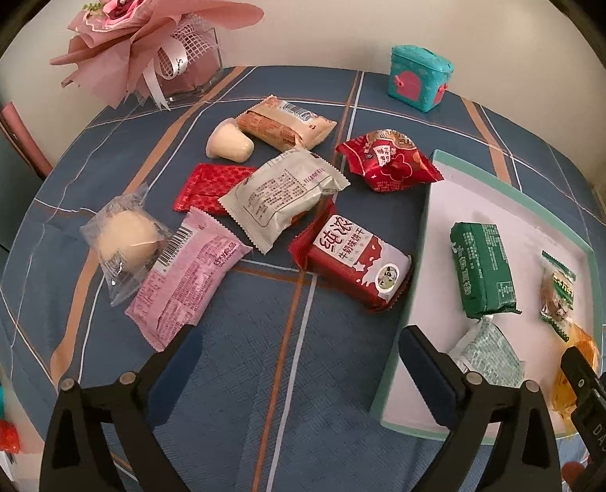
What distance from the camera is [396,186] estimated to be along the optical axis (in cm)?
19.8

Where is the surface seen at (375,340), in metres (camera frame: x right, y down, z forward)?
(0.049, 0.063, 0.150)

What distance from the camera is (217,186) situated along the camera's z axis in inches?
8.13

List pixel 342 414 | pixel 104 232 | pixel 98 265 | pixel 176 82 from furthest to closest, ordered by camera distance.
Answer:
pixel 176 82 → pixel 98 265 → pixel 104 232 → pixel 342 414

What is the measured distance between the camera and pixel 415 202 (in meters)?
0.20

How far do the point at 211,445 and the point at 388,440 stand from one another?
12.1 cm

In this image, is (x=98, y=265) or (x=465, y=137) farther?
(x=465, y=137)

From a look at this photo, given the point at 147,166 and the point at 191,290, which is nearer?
the point at 191,290

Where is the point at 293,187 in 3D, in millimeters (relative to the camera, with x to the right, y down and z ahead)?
(-7, -43, 176)

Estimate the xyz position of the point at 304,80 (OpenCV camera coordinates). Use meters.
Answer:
(0.004, -0.266, 0.321)

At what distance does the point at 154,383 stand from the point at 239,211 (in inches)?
5.67

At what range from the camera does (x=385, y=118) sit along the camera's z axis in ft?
0.85

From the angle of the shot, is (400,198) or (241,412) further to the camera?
(400,198)

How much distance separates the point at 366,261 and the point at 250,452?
152 millimetres

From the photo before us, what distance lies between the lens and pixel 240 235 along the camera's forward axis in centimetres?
19.2

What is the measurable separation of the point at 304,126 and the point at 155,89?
242 millimetres

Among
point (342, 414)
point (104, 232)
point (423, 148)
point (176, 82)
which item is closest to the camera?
point (342, 414)

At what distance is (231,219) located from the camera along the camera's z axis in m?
0.20

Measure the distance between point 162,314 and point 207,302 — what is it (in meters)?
0.03

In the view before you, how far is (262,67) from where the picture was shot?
36.9 centimetres

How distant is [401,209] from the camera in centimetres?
19.7

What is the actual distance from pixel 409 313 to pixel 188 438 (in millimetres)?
174

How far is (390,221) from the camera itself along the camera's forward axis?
0.632 feet
